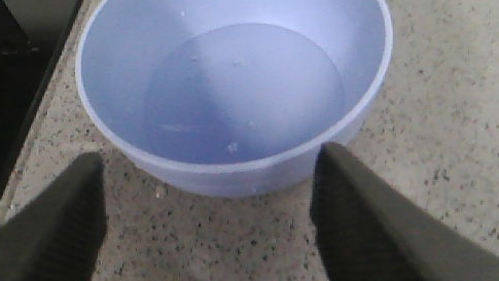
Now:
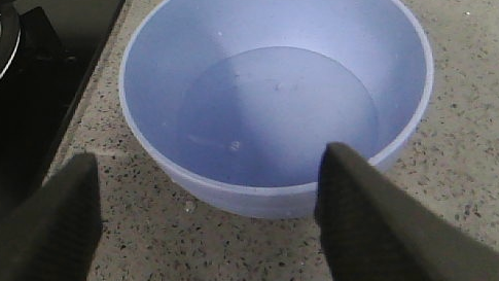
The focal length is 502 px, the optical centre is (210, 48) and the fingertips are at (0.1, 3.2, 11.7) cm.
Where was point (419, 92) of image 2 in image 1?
[379, 59]
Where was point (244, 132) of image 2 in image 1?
[212, 112]
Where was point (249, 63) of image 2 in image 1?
[214, 42]
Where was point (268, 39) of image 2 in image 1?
[232, 17]
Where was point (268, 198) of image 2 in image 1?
[237, 175]
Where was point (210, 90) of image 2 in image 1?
[176, 72]
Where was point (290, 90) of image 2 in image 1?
[257, 66]
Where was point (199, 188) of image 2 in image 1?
[167, 173]
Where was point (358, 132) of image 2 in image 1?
[326, 104]
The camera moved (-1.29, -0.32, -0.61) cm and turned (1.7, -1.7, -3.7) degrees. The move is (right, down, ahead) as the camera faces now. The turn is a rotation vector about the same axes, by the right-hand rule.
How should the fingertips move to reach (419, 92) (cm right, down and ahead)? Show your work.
Match in image 1: (379, 59)
Lens distortion: small
Without the rotation = (379, 59) rotated by (-1.7, 1.7, 3.7) degrees = (394, 86)
Parallax in x = 394 - 419 = -25 px
Pixels from centre = 394 - 210 = 184 px
Depth = (focal length × move right - pixels from centre × move ahead) / parallax = (502 × (-1.29) - 184 × (-0.61)) / (-25) = (-647.58 - (-112.24)) / (-25) = -535.34 / (-25) = 21.4 cm
Right of the camera = (x - centre x) × depth / focal length = (419 - 210) × 21.4 / 502 = 8.9 cm
Down from the camera = (y - centre y) × depth / focal length = (92 - 48) × 21.4 / 502 = 1.9 cm
From the fingertips = (right, down, depth) - fingertips = (8.9, 1.9, 21.4) - (0.1, 3.2, 11.7) = (8.8, -1.3, 9.7) cm
Between the fingers? no
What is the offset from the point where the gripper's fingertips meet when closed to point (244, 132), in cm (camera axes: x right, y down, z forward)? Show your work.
Match in image 1: (212, 112)
Lens distortion: small
Without the rotation = (212, 112) rotated by (-1.7, 1.7, 3.7) degrees = (222, 128)
Parallax in x = 222 - 244 = -22 px
Pixels from centre = 222 - 210 = 12 px
Depth = (focal length × move right - pixels from centre × move ahead) / parallax = (502 × (-1.29) - 12 × (-0.61)) / (-22) = (-647.58 - (-7.32)) / (-22) = -640.26 / (-22) = 29.1 cm
Right of the camera = (x - centre x) × depth / focal length = (244 - 210) × 29.1 / 502 = 2.0 cm
Down from the camera = (y - centre y) × depth / focal length = (132 - 48) × 29.1 / 502 = 4.9 cm
From the fingertips = (right, down, depth) - fingertips = (2.0, 4.9, 29.1) - (0.1, 3.2, 11.7) = (1.9, 1.7, 17.4) cm
Between the fingers? no
